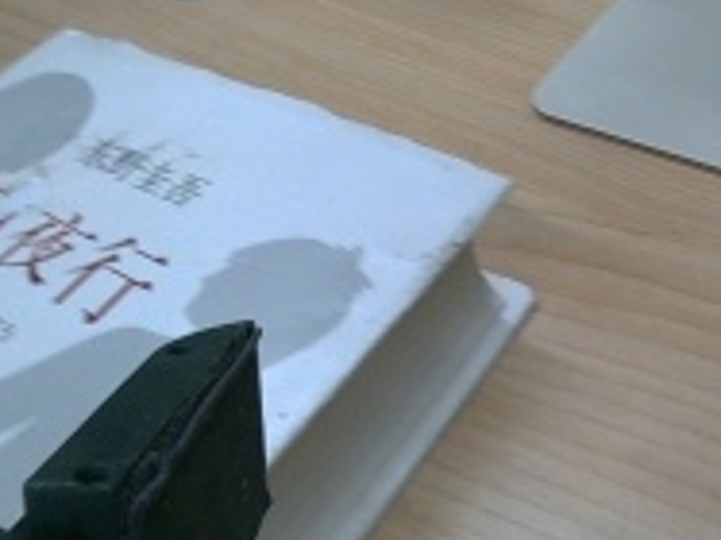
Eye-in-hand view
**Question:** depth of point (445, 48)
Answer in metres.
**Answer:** 0.265 metres

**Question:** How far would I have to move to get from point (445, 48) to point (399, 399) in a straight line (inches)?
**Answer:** 5.3 inches

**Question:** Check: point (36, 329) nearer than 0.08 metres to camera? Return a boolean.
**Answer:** false

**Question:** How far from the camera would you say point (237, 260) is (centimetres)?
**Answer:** 16.2 centimetres

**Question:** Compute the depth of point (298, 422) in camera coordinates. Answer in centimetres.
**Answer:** 13.6 centimetres

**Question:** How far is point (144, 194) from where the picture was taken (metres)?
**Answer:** 0.182 metres

